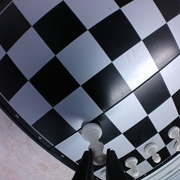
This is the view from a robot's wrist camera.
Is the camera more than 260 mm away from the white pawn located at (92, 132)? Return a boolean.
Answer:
False
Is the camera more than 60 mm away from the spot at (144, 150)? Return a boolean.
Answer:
True
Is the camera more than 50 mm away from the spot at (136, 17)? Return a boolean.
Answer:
True
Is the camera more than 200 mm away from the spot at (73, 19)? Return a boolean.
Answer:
False
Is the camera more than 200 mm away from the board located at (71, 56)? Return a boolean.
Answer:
False
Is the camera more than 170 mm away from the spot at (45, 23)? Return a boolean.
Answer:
False
